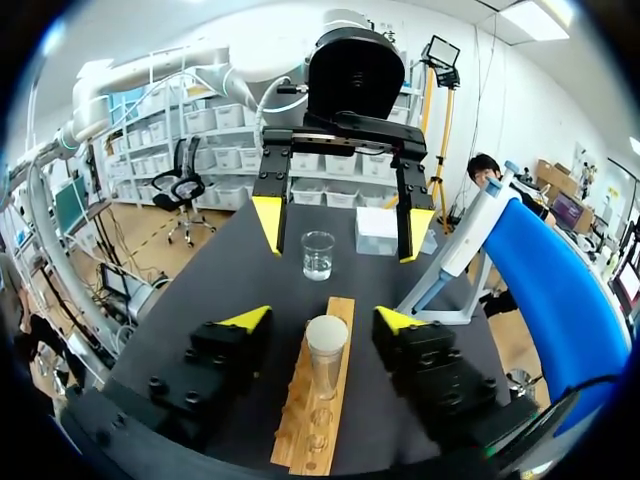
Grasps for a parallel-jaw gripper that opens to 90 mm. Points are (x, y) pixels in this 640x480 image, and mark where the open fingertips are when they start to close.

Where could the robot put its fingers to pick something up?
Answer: [[296, 252], [339, 253]]

